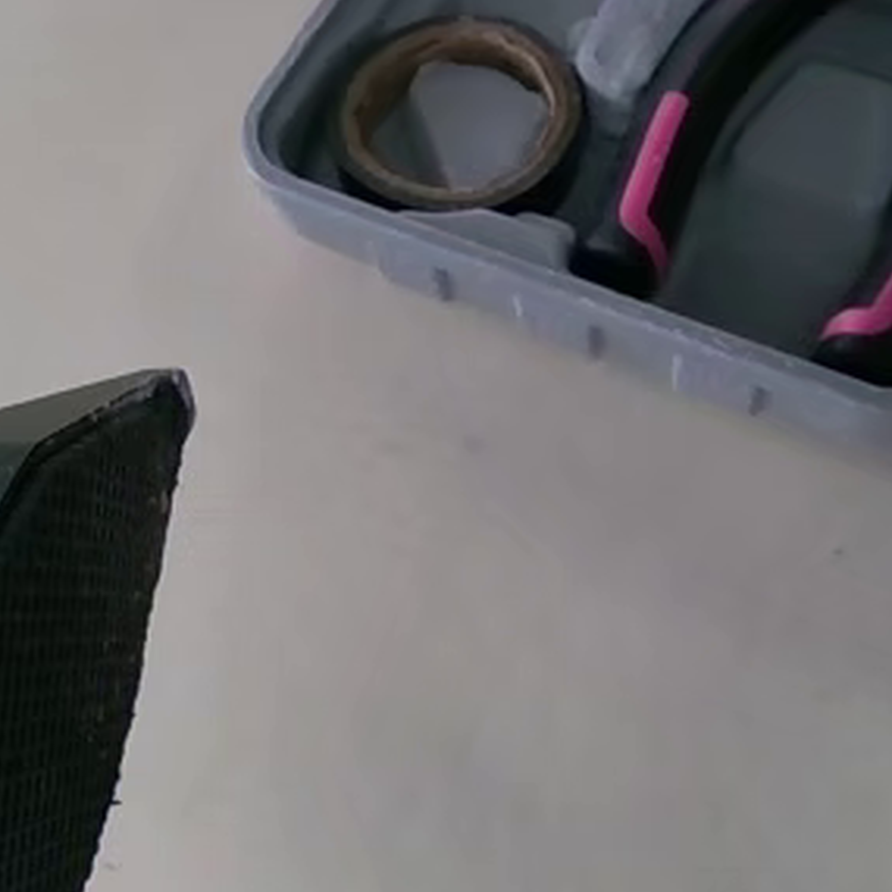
How far should the jaws open to grab the dark tape roll at <502, 48>?
Answer: Close to 0.040m.
